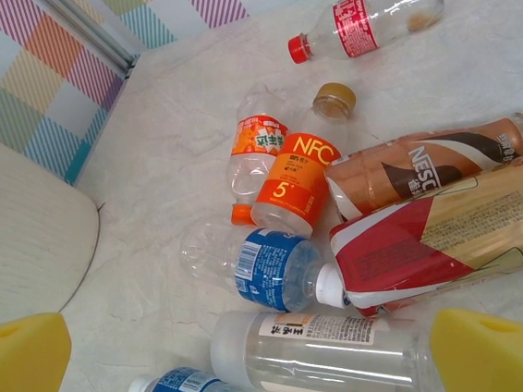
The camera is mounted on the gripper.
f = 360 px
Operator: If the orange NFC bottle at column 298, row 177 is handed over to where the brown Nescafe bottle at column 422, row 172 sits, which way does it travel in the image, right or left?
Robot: right
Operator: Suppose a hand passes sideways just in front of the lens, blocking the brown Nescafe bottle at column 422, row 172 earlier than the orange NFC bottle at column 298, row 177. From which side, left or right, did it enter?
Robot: right
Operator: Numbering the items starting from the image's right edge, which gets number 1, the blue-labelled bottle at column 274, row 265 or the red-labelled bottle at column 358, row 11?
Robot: the red-labelled bottle
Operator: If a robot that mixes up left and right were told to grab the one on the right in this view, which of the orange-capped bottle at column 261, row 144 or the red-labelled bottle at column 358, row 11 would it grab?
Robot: the orange-capped bottle
